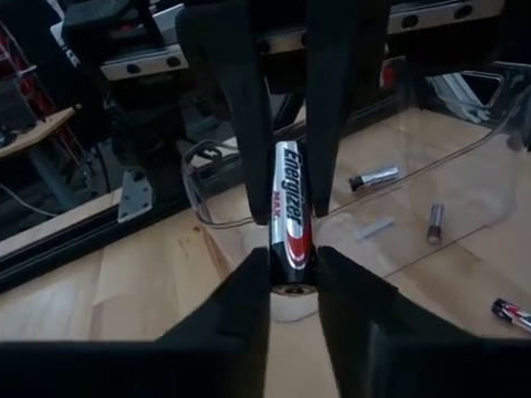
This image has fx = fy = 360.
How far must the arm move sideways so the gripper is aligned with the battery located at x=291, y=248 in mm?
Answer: Right 1mm
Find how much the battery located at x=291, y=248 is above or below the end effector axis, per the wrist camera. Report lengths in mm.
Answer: Up 7mm
